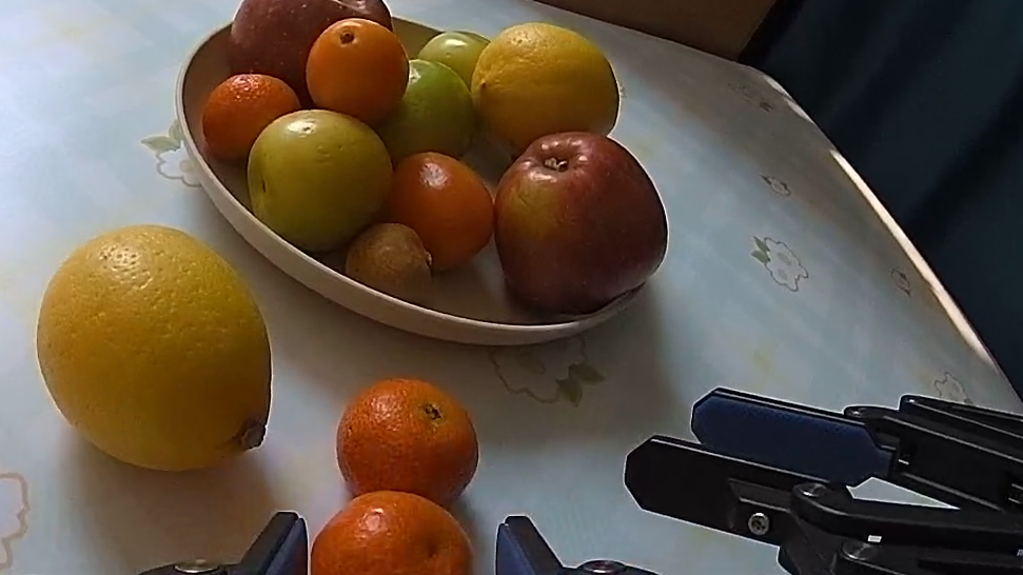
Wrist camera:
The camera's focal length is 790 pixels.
If the green fruit seen at (320,173) is pushed straight away from the red apple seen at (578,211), which way does the green fruit seen at (320,173) slide in the image, left or right?
1: left
2: right
=> 1
Scanning the photo from the right edge inward, does the green fruit seen at (320,173) show up earlier than the red apple?
1: yes
2: no
=> 2
